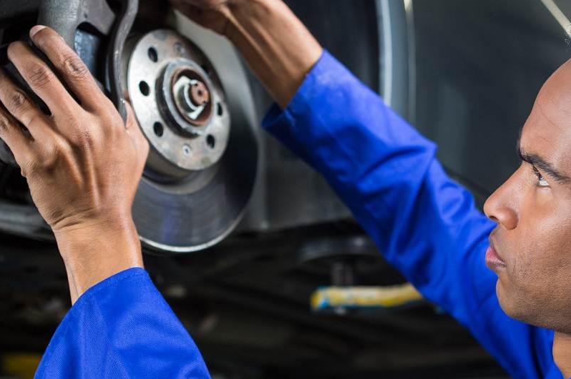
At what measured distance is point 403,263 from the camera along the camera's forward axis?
103cm

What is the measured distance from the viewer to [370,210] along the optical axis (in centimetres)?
104

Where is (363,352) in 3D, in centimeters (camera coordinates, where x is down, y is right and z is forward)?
(46, 22, 231)

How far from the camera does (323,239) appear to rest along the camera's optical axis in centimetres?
126

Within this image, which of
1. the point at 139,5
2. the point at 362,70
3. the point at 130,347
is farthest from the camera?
the point at 362,70

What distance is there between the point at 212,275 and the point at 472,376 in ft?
3.73

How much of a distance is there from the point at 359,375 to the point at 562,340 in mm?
1733

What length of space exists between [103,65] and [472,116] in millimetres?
529

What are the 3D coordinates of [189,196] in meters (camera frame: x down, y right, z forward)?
(0.01, -0.11, 0.97)

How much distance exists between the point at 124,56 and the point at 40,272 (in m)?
0.52

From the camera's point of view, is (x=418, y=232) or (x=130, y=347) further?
(x=418, y=232)

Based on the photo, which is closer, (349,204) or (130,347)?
(130,347)

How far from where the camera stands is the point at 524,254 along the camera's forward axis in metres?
0.73

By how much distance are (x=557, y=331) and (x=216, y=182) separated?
1.45 feet

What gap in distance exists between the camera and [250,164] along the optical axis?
1.08 m

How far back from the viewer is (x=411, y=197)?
1.01 meters

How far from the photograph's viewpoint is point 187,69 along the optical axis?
96 centimetres

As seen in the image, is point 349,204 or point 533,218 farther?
point 349,204

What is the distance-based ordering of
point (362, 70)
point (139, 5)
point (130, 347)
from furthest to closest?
point (362, 70) > point (139, 5) > point (130, 347)

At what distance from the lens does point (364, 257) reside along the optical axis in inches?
51.0

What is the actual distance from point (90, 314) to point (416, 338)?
1.57 metres

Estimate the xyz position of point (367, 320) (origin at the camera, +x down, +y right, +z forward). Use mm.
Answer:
(311, 195, 1978)

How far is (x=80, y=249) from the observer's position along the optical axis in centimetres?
74
